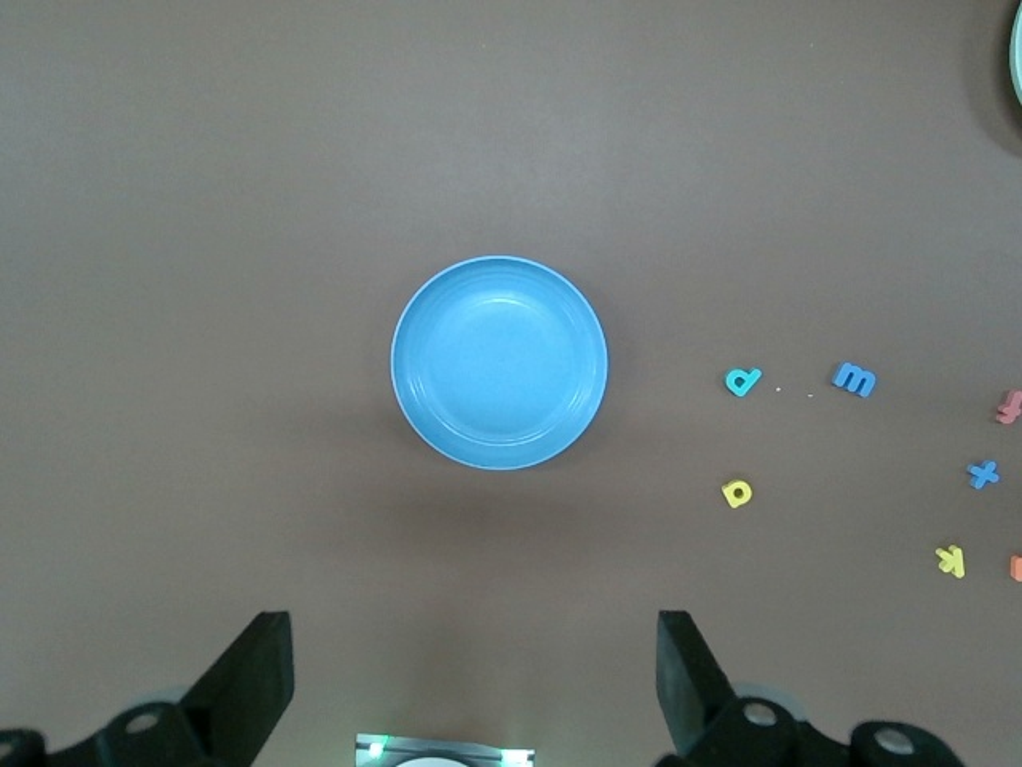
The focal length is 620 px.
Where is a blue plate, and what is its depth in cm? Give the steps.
Location: (499, 361)
Edge pixels: (390, 363), (607, 363)
Size in pixels = 607 - 390 = 217 px
Physical size ≈ 19.8 cm
Depth = focal length · physical size / size in pixels = 620 · 19.8 / 217 = 56.6 cm
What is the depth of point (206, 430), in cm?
60.0
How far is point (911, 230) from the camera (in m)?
0.564
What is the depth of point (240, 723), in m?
0.123
